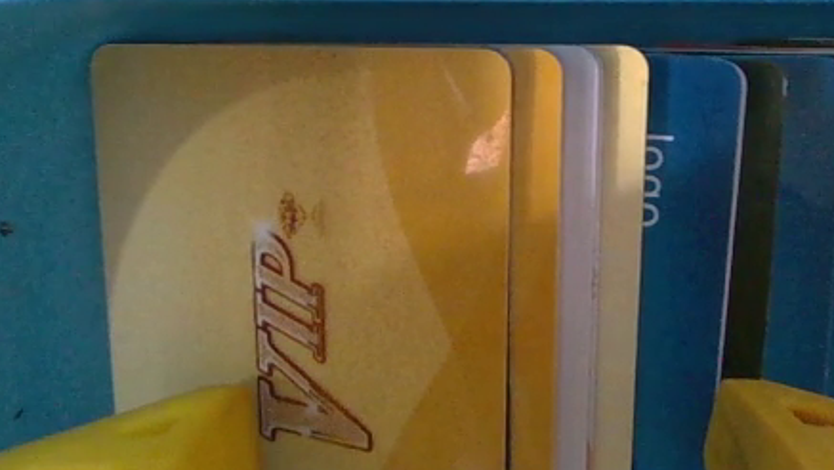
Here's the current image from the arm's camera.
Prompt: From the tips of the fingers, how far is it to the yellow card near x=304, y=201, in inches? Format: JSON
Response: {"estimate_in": 1.4}

